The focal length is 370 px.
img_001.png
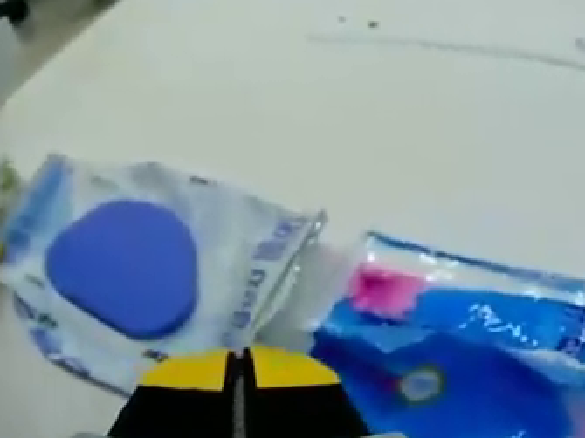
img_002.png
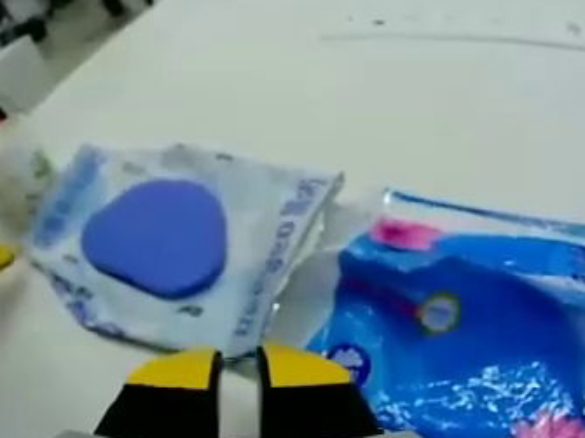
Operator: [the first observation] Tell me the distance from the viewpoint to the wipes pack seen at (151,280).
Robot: 0.173 m
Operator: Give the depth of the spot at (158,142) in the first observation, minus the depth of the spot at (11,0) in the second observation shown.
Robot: -2.564 m
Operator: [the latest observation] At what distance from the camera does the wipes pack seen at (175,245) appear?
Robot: 0.194 m
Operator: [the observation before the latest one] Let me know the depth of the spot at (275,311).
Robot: 0.151 m
